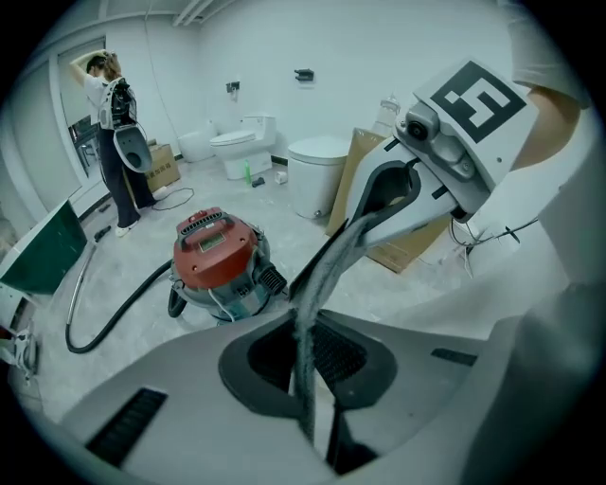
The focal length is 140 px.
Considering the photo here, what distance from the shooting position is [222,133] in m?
1.95

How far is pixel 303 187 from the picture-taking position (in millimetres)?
884

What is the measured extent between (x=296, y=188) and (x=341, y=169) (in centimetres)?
31.4

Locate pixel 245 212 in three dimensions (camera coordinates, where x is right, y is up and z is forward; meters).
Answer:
(-0.435, 0.217, 1.069)

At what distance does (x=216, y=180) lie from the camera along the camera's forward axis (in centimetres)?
140.8

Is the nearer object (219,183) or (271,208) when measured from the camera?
(271,208)

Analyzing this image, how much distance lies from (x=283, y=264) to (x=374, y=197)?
0.71m

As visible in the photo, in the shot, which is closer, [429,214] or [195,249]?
[429,214]

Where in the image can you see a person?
(109, 147)

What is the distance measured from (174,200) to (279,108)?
1544 mm

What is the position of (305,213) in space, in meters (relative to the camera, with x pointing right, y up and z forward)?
(0.031, 0.201, 1.061)

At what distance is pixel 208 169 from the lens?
1.63 metres

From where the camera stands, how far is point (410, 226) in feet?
0.35

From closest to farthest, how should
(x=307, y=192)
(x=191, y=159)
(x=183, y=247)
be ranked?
1. (x=183, y=247)
2. (x=307, y=192)
3. (x=191, y=159)

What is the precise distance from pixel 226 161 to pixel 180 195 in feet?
1.97

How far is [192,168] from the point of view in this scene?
5.496ft

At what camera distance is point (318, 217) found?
42.14 inches

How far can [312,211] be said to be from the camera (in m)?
1.03

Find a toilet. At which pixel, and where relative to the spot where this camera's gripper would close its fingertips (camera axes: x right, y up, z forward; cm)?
(240, 152), offset (-61.4, 93.4, 113.8)
